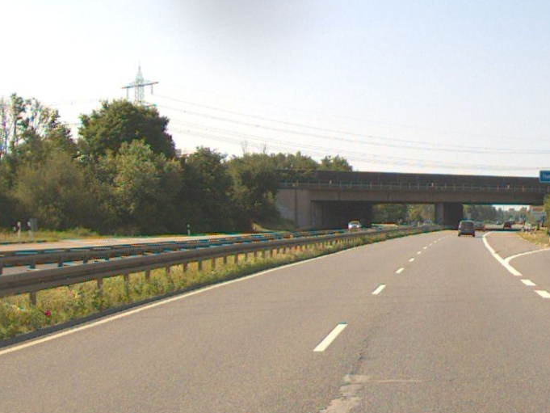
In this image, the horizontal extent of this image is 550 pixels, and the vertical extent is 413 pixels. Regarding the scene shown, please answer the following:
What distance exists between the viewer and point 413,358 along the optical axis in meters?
14.8

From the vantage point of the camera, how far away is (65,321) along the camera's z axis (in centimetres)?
2056

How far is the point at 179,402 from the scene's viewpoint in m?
11.3

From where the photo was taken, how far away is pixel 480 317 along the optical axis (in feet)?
69.9

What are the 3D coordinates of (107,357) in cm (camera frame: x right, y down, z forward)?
(-185, 162, 1509)

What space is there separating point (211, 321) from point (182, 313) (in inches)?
73.9

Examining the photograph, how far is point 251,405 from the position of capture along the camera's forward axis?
10958 millimetres

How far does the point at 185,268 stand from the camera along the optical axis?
3325 cm

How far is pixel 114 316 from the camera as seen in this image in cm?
2126

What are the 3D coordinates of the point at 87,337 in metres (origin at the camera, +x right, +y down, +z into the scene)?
(-2.40, 1.63, 17.52)

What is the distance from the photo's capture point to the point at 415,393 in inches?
462

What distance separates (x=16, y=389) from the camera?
39.8 ft

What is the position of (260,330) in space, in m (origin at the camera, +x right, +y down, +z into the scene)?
(-0.20, 1.66, 18.40)
